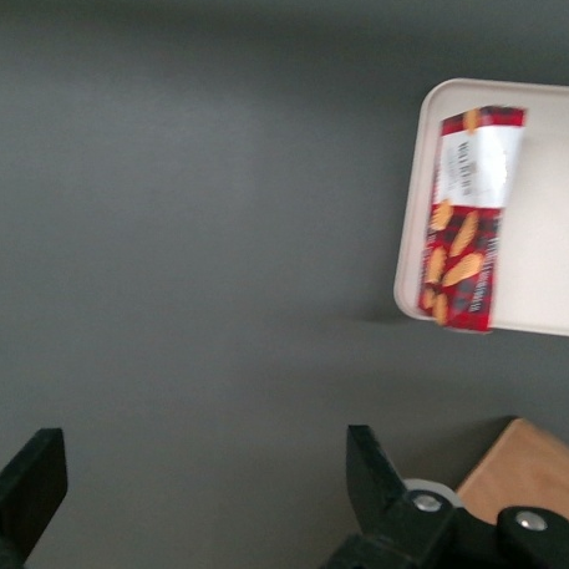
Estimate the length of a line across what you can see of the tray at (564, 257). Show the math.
Real size ≈ 26.9 cm
Opposite edges: (512, 329), (531, 84)
Size in the image = √((531 - 512)² + (329 - 84)²) = 246 px
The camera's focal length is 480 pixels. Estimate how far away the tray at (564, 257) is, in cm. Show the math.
Distance = focal length · real size / size in the image = 480 · 26.9 / 246 = 52.5 cm
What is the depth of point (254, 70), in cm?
53.9
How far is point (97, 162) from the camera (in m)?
0.573
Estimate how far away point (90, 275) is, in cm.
59.7
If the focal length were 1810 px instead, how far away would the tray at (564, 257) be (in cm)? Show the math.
Distance = focal length · real size / size in the image = 1810 · 26.9 / 246 = 197.9 cm
